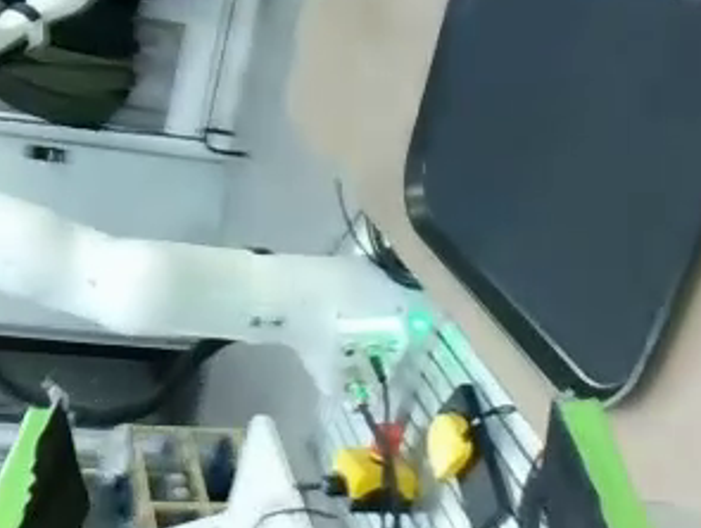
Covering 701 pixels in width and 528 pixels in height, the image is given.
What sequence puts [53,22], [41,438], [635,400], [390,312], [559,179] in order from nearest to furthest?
[41,438] < [635,400] < [559,179] < [390,312] < [53,22]

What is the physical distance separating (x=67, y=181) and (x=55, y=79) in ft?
2.026

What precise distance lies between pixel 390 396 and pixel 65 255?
41.9 cm

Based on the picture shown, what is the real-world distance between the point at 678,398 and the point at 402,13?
0.494 m

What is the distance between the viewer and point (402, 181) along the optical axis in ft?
2.417

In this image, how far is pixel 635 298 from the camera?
0.482 m

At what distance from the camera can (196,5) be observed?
4.156m

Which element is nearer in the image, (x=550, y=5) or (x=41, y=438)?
(x=41, y=438)

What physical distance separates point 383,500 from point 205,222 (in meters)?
3.771

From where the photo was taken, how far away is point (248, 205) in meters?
4.208

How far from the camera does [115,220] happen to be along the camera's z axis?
4.440 meters

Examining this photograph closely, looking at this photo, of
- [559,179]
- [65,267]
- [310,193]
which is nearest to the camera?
[559,179]

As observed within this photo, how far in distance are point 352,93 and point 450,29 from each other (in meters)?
0.228

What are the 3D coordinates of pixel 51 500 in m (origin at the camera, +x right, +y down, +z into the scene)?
(-0.041, 0.034, 0.112)

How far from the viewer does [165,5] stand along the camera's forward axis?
409.8 centimetres

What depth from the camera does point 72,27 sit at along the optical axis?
375.2 cm

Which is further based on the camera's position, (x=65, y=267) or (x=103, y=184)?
(x=103, y=184)

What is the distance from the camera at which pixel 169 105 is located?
4.339 metres

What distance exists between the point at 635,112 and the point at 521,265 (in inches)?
5.71

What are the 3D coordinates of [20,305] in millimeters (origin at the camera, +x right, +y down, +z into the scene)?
(-1719, 240, 4292)

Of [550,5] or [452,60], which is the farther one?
[452,60]

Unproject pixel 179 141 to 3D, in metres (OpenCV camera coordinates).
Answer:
(-0.887, -0.630, 4.388)

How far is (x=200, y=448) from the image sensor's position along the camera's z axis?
3.744 metres
